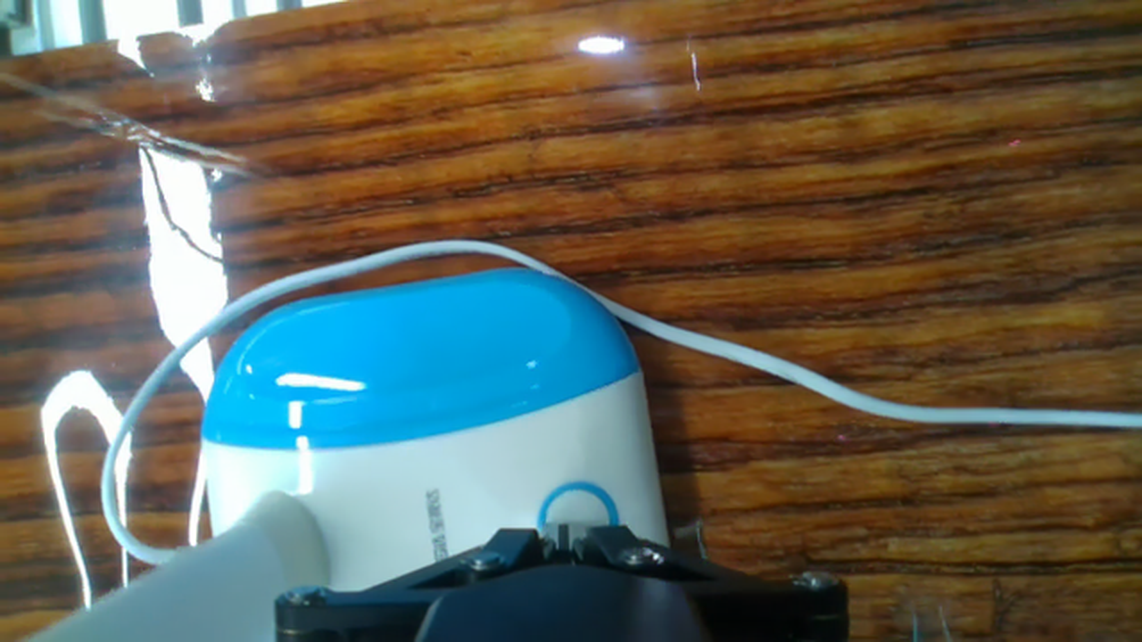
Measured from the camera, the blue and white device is 259 mm away.
